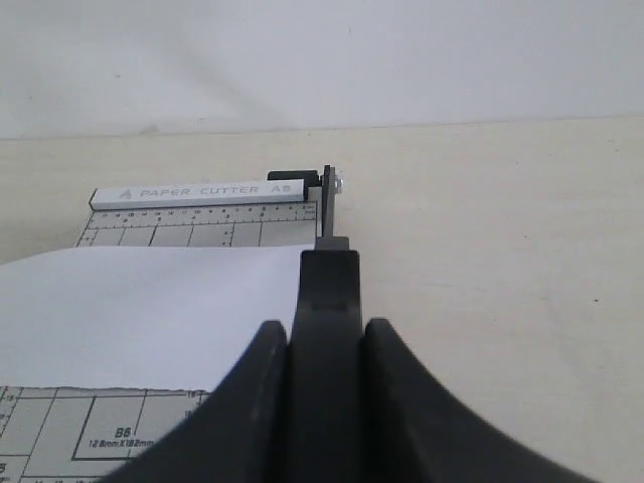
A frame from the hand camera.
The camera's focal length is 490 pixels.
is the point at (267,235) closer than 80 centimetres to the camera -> yes
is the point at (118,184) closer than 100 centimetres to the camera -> yes
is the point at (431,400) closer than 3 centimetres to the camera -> no
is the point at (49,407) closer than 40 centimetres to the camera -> yes
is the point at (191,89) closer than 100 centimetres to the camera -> yes
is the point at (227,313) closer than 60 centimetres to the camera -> yes
